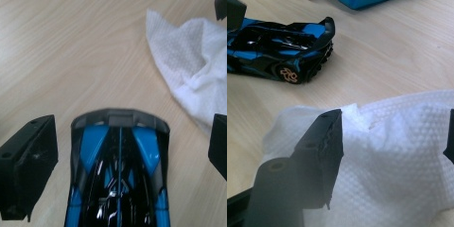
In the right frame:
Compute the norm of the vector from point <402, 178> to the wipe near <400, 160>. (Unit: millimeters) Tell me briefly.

Going straight from point <402, 178> to the wipe near <400, 160> covers 11mm.

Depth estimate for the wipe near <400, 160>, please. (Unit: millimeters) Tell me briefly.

In camera coordinates, the wipe near <400, 160> has a depth of 112mm.

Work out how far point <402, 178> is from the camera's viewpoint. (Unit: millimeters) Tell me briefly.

Along the camera's viewing axis, point <402, 178> is 115mm out.

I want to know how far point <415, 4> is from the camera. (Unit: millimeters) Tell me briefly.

Point <415, 4> appears at a camera distance of 279mm.

